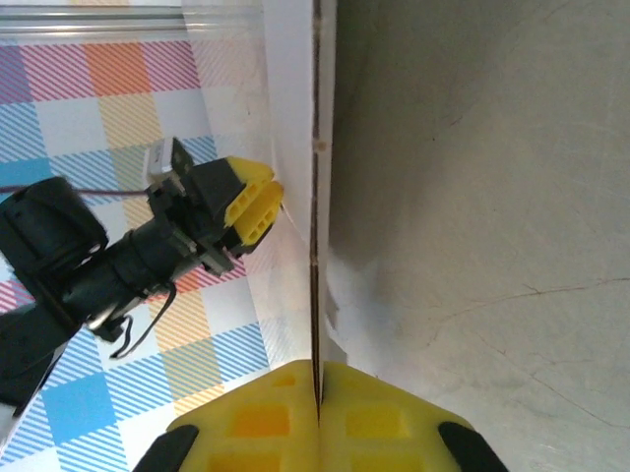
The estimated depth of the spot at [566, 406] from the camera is 15.3 cm.
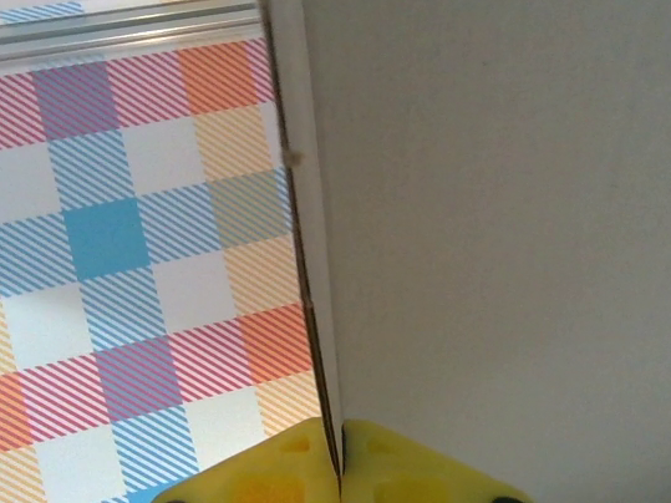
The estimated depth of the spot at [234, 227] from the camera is 62.0 cm.
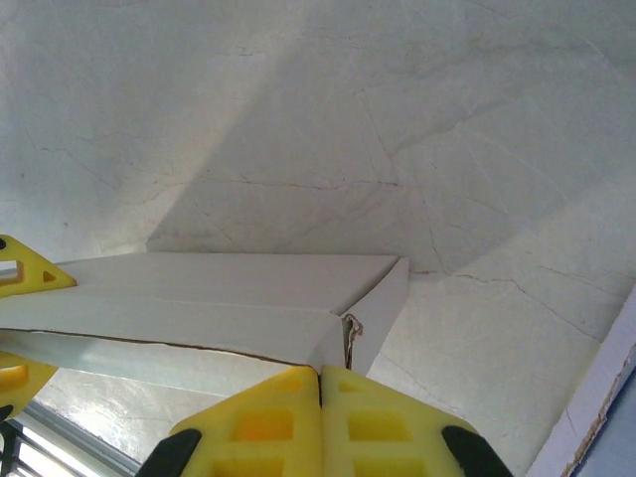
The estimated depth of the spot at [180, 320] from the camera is 12.0 cm.
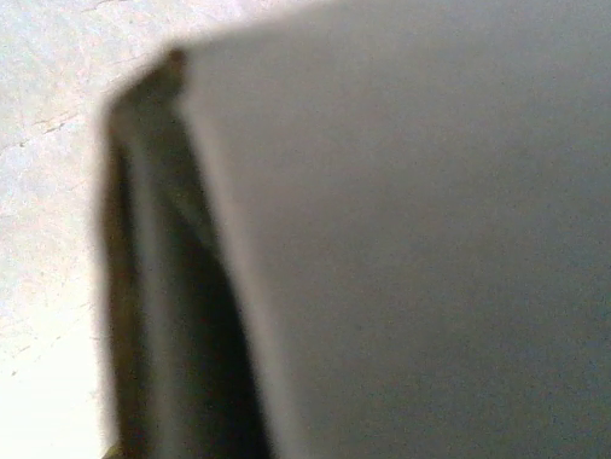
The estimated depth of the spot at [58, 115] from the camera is 20.6 cm.
